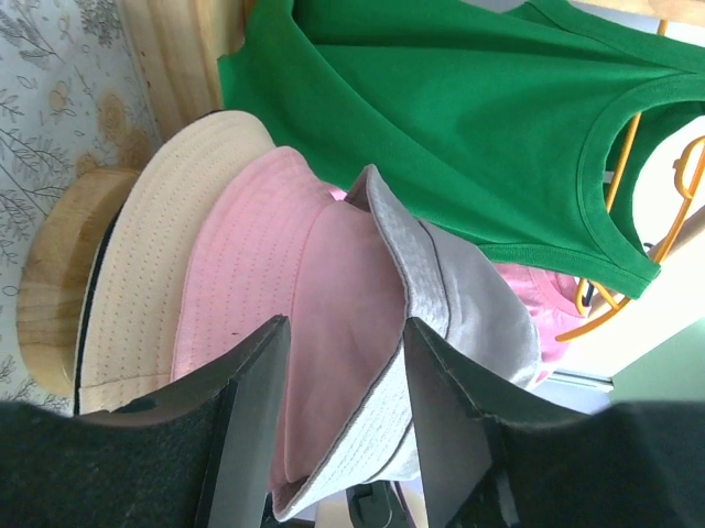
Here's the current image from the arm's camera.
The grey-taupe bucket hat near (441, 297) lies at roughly 21 centimeters from the camera.
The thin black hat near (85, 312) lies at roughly 18 centimeters from the camera.
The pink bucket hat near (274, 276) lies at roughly 21 centimeters from the camera.
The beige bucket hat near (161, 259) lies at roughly 19 centimeters from the camera.
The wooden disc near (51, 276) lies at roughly 21 centimeters from the camera.
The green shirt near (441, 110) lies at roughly 40 centimeters from the camera.
